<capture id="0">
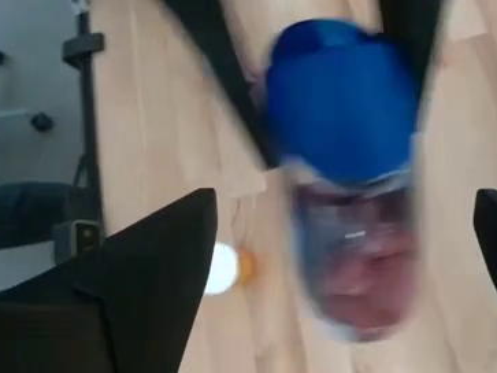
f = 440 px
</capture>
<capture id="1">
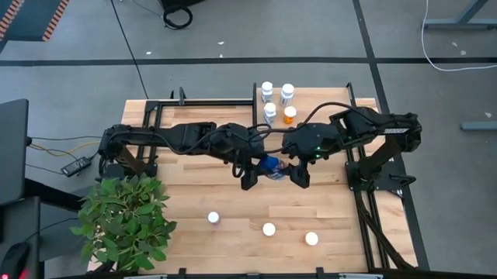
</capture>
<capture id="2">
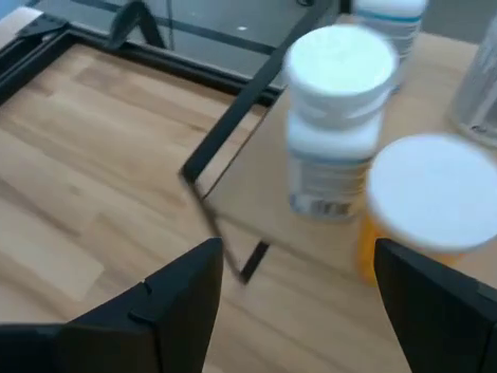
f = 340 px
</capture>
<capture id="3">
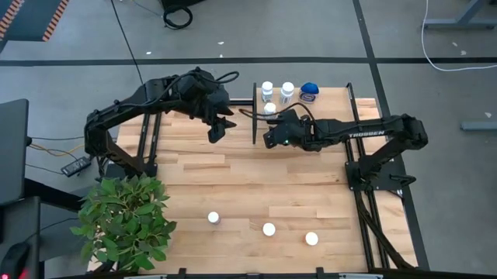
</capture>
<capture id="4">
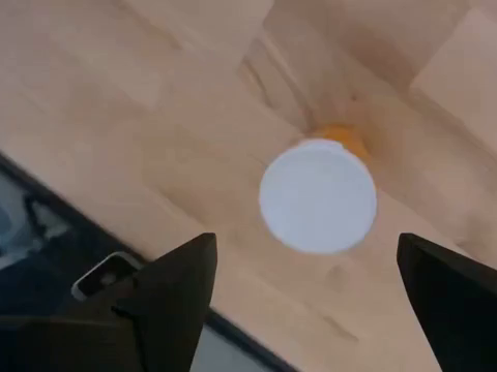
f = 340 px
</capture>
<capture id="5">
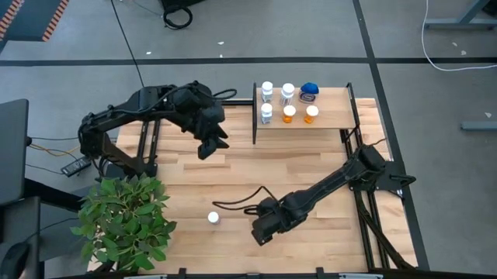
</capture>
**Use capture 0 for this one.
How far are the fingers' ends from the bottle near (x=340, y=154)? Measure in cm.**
Measured at the fingertips, my distance to the bottle near (x=340, y=154) is 1.3 cm.

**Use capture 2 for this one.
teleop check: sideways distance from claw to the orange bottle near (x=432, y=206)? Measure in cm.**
Lining my fingers up with the orange bottle near (x=432, y=206) takes a sideways move of 4.2 cm to the right.

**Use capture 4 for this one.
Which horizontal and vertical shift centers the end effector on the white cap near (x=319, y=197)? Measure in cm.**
The sideways and vertical offset from the gripper's axis to the white cap near (x=319, y=197) is 0.5 cm to the right and 0.9 cm up.

